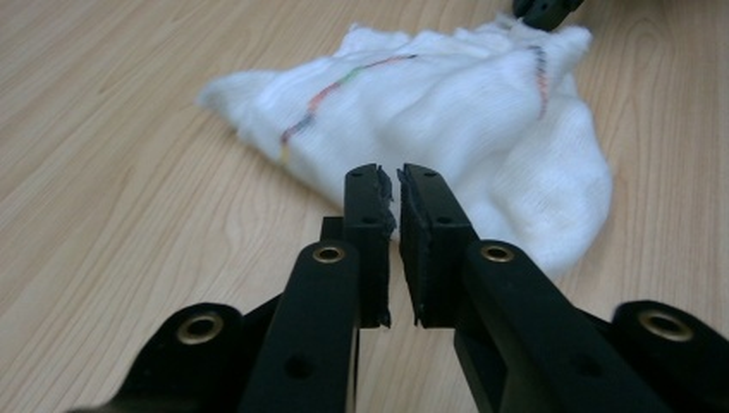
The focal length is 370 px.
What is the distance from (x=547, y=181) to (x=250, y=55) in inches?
7.61

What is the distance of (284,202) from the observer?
0.182 m

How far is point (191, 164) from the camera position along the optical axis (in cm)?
19.9

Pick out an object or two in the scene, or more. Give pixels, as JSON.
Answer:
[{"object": "cloth", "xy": [447, 110]}]

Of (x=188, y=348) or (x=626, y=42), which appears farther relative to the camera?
(x=626, y=42)

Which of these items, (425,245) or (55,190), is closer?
(425,245)

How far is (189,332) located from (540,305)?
57 millimetres

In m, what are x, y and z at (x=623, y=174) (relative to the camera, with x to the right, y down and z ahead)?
(0.120, -0.015, 0.172)

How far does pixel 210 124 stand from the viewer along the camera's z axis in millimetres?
212

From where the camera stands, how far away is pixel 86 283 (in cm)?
17.0

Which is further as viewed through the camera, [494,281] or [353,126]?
[353,126]

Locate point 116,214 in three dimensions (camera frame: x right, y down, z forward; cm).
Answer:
(-12.6, 0.4, 18.8)

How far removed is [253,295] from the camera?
160 mm

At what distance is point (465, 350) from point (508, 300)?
2.3cm

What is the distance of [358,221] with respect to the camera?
8.3 centimetres

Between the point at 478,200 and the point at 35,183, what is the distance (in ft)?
0.764

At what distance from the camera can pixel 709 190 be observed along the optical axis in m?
0.164

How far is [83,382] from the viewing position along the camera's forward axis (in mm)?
148
